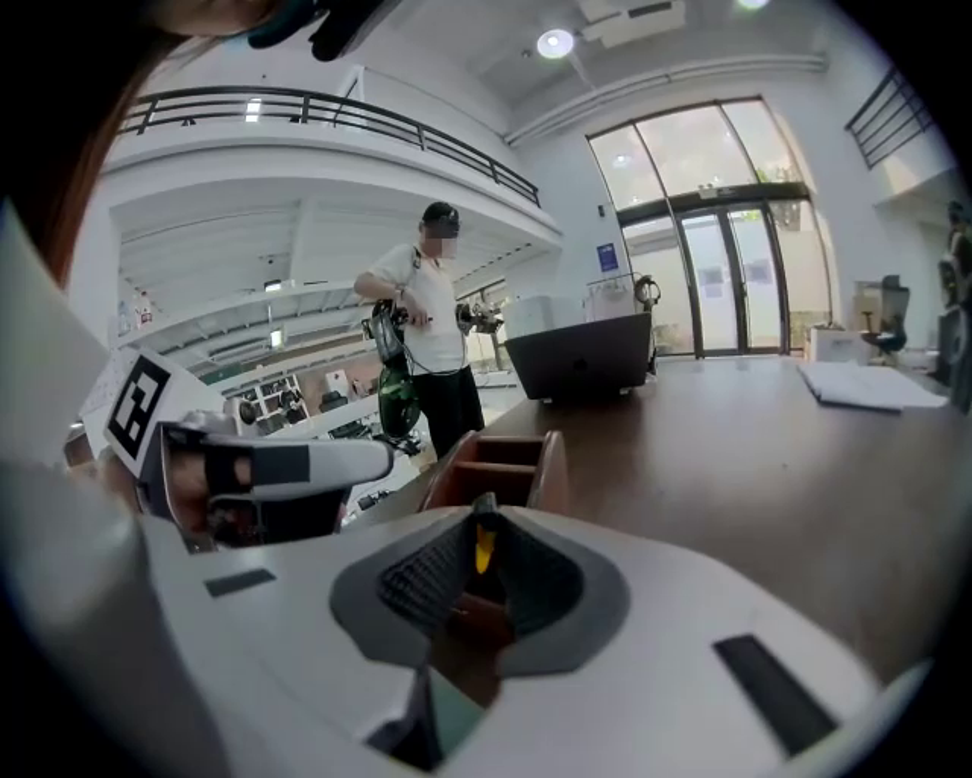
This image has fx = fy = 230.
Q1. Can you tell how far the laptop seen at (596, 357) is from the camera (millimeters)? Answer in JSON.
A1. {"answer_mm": 458}

